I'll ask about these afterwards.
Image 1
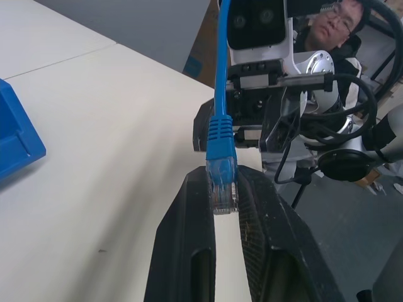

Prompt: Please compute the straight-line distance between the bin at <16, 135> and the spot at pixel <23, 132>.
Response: 6 mm

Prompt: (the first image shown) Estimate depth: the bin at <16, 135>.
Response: 203 mm

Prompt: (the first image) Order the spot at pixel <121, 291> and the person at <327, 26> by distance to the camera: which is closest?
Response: The spot at pixel <121, 291>

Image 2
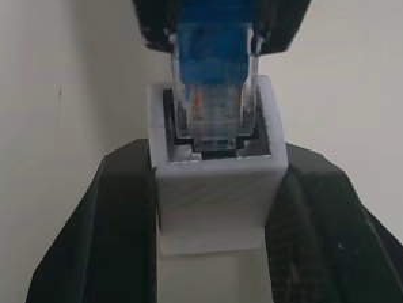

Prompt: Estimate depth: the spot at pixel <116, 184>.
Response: 74 mm

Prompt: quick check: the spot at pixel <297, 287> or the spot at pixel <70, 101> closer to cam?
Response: The spot at pixel <297, 287>

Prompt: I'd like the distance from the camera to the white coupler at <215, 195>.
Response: 84 mm

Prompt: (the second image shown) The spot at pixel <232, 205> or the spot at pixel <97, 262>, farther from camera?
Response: The spot at pixel <232, 205>

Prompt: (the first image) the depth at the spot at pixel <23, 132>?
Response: 207 mm

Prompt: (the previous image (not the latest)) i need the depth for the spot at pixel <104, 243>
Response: 215 mm

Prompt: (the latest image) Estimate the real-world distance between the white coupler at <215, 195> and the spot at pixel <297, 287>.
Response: 18 mm

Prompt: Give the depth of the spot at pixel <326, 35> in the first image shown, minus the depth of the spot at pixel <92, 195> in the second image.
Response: 885 mm

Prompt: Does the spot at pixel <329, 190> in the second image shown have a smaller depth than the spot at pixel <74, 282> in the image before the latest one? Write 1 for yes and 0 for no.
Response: 1

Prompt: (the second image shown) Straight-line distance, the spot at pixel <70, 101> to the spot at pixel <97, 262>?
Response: 62 mm

